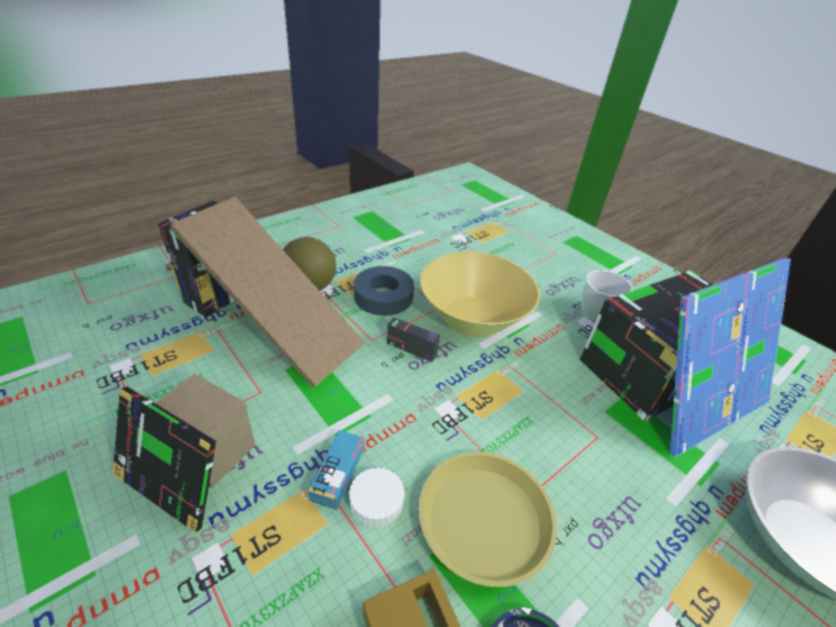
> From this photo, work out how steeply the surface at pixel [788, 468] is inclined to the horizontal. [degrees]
57 deg.
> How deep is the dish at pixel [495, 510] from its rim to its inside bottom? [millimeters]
11 mm.
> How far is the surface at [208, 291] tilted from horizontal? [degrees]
90 deg.
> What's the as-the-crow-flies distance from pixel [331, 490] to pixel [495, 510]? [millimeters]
120 mm.
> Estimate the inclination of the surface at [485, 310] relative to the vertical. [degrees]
90 deg.
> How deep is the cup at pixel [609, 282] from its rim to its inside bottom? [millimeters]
39 mm.
